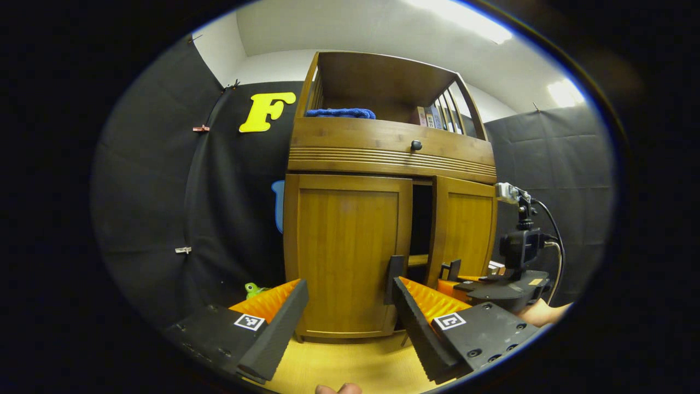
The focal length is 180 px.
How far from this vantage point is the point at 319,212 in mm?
366

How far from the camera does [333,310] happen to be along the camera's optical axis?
0.363 meters

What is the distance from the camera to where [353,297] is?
0.365m

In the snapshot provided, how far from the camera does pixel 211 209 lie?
2.309ft

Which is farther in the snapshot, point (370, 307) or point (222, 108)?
point (222, 108)

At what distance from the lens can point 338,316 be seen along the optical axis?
0.364 meters

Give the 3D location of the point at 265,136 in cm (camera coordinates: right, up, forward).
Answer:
(-42.7, 36.9, 77.4)

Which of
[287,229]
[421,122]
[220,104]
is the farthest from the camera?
[220,104]

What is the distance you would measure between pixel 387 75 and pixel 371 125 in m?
0.448

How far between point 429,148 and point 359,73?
51.9cm

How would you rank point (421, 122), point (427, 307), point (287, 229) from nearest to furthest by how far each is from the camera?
point (427, 307)
point (287, 229)
point (421, 122)

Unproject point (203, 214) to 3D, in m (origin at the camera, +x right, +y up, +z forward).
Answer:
(-0.758, -0.086, 0.681)

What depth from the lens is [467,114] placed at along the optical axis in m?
1.027

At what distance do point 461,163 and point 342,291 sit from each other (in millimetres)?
469

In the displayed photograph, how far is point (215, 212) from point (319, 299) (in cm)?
73.5

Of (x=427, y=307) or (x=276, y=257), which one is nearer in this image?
(x=427, y=307)

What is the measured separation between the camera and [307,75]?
1.310 ft

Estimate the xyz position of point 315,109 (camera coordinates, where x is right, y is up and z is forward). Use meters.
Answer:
(-0.128, 0.395, 0.581)

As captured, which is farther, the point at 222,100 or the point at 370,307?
the point at 222,100

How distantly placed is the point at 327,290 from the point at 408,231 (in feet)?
0.808

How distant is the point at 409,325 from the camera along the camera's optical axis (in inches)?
3.16

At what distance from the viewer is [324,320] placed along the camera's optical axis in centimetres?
36.3

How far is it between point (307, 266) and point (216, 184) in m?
0.735
